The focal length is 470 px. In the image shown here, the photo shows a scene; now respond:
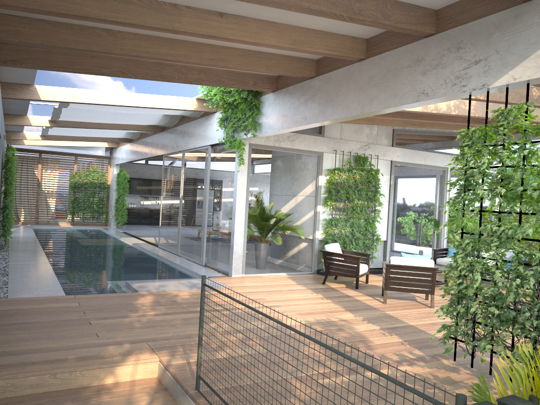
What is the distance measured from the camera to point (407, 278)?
7.38 meters

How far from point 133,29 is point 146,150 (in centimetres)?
1028

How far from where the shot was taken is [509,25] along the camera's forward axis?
13.9ft

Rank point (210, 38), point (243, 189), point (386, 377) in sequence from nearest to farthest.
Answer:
1. point (386, 377)
2. point (210, 38)
3. point (243, 189)

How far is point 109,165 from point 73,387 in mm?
18131

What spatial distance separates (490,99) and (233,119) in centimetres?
456

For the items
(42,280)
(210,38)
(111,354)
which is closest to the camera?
(111,354)

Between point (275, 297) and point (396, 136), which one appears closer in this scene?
point (275, 297)

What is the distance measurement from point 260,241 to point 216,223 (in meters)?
1.26

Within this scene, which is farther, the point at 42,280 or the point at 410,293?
the point at 410,293

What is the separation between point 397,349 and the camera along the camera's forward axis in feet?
16.7

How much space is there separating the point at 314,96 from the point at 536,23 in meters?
3.34

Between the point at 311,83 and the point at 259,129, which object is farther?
the point at 259,129

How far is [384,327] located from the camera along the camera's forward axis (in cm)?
599

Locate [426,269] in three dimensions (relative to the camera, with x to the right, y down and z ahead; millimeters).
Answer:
(2445, 1040, 7289)

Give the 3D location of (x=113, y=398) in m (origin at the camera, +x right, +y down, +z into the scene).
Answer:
(-1.29, 1.63, 3.87)

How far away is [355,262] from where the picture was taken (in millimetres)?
8625

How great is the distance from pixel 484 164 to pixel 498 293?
1.19 m

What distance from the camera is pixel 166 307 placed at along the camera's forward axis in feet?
21.0

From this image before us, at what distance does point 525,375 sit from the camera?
194 cm

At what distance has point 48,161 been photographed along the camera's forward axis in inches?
795

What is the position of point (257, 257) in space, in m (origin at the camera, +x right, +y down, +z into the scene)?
(-0.25, 1.12, 9.51)

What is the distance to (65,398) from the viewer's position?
12.5ft
